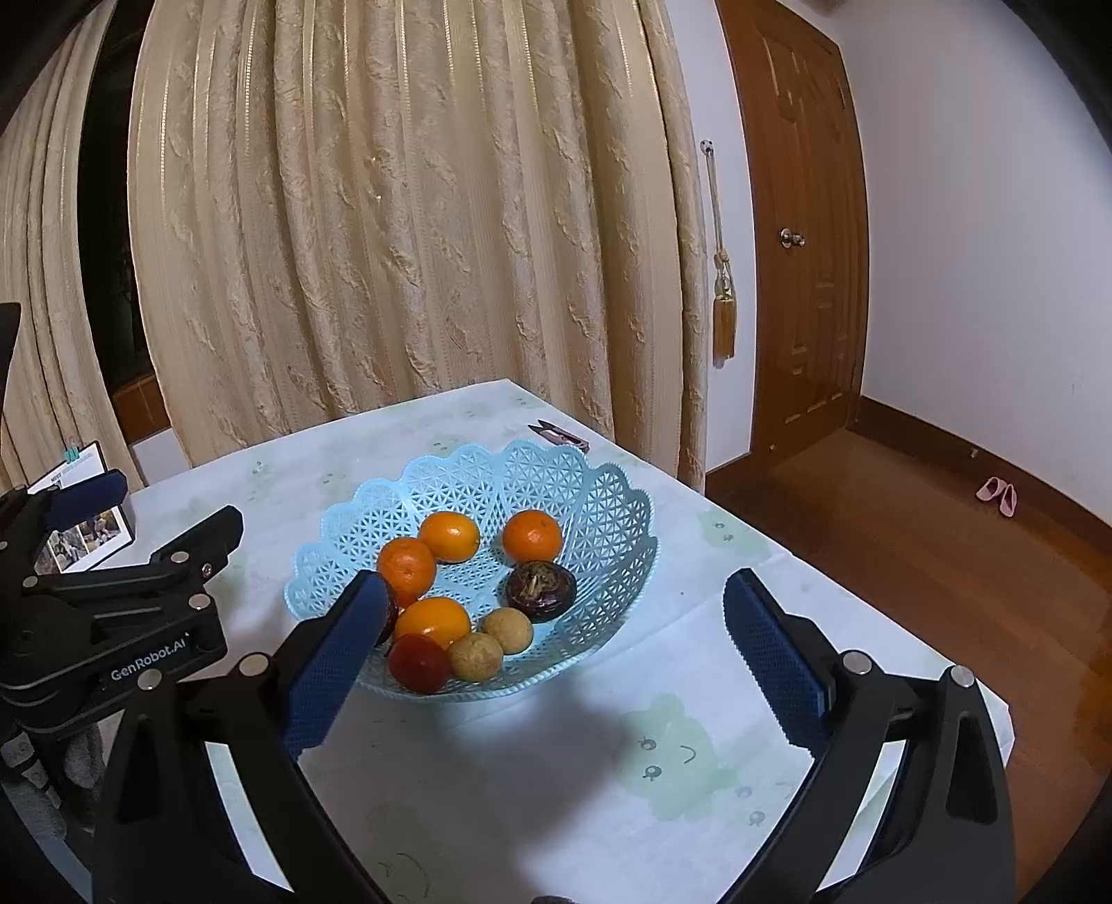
- the dark wrinkled fruit seen at x=538, y=588 or the half-filled blue basket seen at x=604, y=516 nearer camera: dark wrinkled fruit
- viewer distance to the large orange seen at x=530, y=535 (cm): 26.0
- distance from the large orange seen at x=530, y=535 to the dark wrinkled fruit seen at x=538, y=588 (cm): 4.1
